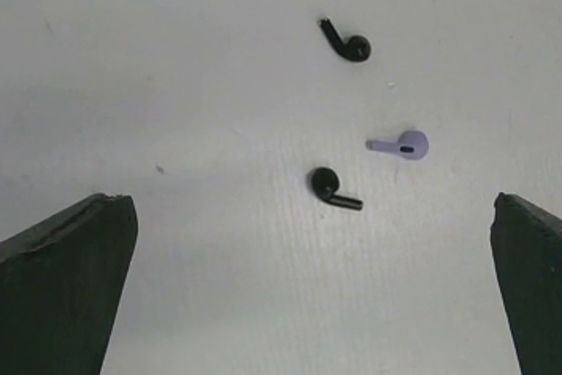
Q: lateral offset of the small black stemmed earbud at <354, 50> from the end effector's fingertips. (in millimetres) Roughly is fine.
Right by 24mm

How deep is the small black stemmed earbud at <354, 50> relative to the fingertips, in the gripper's pointing direction? (in millimetres) Roughly is fine.
173mm

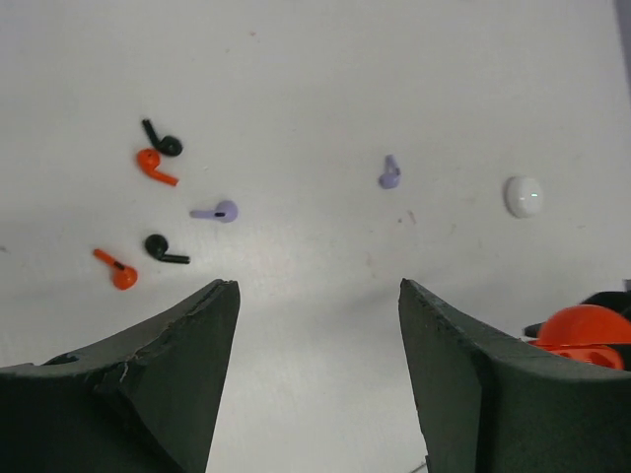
Q: lateral offset of the small black stemmed earbud at <170, 145> from the end effector's fingertips. (in millimetres) Roughly is fine.
Left by 104mm

How deep is the tiny red stemmed plastic earbud at <148, 158> relative to the fingertips, in the gripper's pointing direction? (in millimetres) Roughly is fine.
128mm

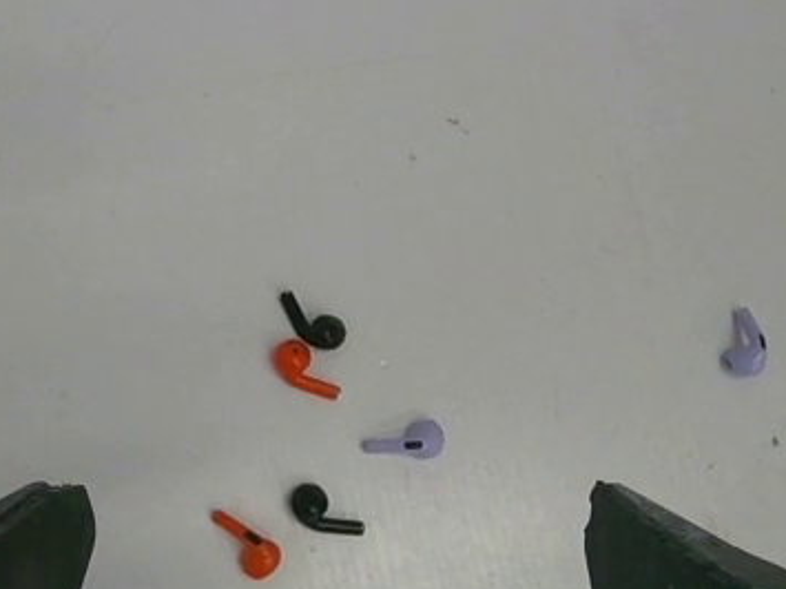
Q: lateral offset of the black earbud at <311, 499> from the end effector's fingertips. (in millimetres) Roughly is fine.
Left by 9mm

How deep is the black earbud at <311, 499> relative to the fingertips, in the gripper's pointing direction? (in millimetres) Roughly is fine.
110mm

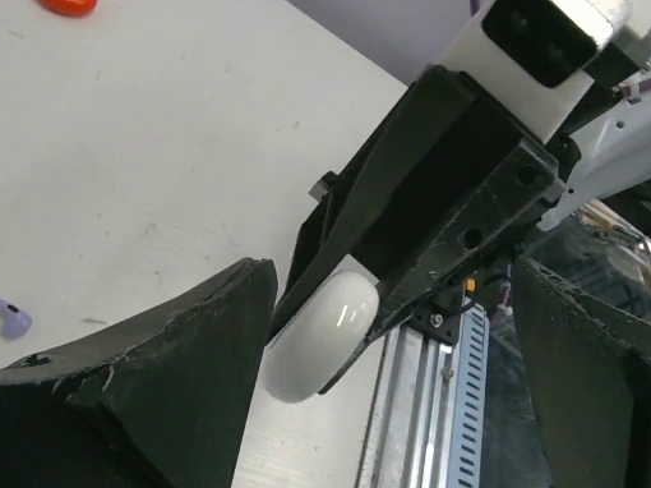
Q: lateral offset of the purple earbud from the end effector's fingertips. (in millimetres) Roughly is fine.
Left by 239mm

How deep is the purple earbud relative to the fingertips, in the gripper's pointing direction? (in millimetres) Roughly is fine.
63mm

